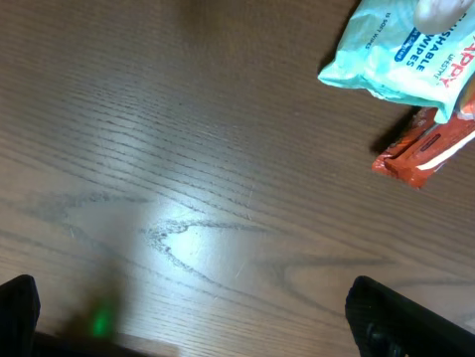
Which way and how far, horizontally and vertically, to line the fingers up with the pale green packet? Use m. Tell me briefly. The offset is 0.129 m to the right and 0.049 m up.
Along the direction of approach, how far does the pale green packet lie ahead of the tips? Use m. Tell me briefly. Estimated 0.123 m.
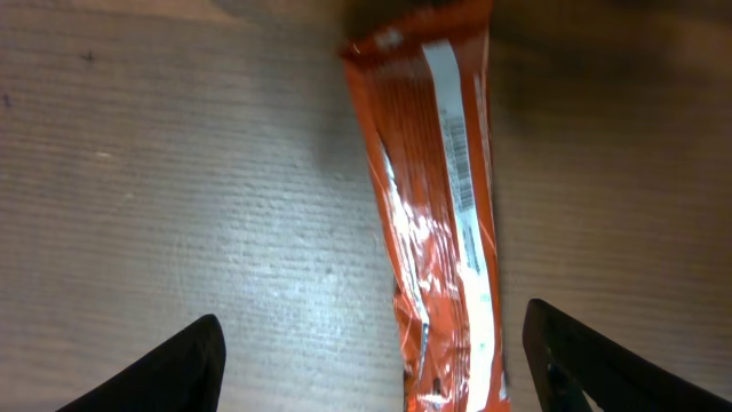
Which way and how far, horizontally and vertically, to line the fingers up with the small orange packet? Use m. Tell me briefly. The offset is 0.028 m to the right and 0.001 m up.
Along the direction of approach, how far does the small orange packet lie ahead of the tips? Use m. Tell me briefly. Estimated 0.028 m.
